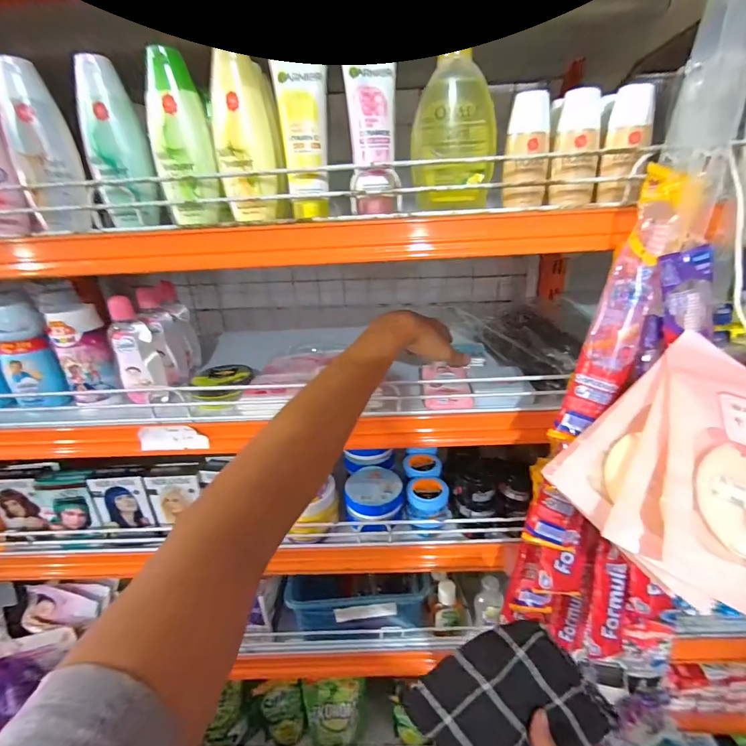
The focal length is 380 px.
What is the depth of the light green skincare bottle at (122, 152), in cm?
33.3
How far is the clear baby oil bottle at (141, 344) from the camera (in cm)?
44.7
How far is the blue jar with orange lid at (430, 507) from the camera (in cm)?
51.4
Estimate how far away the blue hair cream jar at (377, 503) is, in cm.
51.6
